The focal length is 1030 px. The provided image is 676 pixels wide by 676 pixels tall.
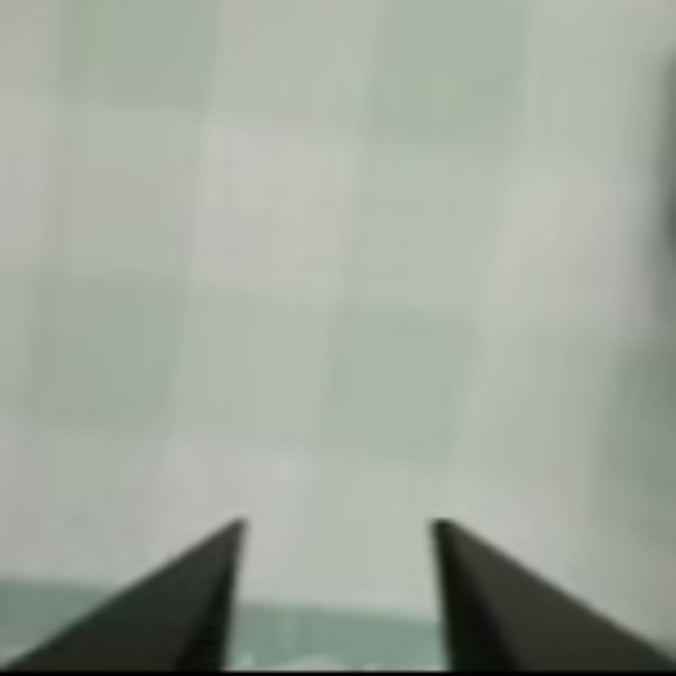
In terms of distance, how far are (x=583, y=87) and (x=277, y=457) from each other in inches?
5.25

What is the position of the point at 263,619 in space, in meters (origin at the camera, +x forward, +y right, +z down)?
(0.304, -0.022, 0.083)

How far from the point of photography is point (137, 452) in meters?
0.292

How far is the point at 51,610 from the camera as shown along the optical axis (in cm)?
29.6

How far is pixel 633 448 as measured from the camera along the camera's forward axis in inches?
12.07

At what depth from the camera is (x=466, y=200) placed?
0.286 meters

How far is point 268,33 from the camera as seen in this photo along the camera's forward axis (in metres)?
0.271

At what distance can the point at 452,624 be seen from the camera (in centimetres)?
18.0

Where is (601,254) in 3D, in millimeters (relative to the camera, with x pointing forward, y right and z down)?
(294, 75, -24)

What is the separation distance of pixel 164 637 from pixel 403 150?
17.5 centimetres

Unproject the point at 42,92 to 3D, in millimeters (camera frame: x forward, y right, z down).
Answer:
(270, -77, -64)

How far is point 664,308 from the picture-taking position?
0.980 feet

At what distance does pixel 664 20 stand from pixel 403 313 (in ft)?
0.345

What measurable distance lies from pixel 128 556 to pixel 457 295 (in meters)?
0.121

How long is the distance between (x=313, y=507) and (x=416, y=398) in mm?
44

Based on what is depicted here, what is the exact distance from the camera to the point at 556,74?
0.280 meters

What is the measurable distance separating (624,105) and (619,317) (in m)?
0.060

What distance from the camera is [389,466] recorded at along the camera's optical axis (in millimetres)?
300
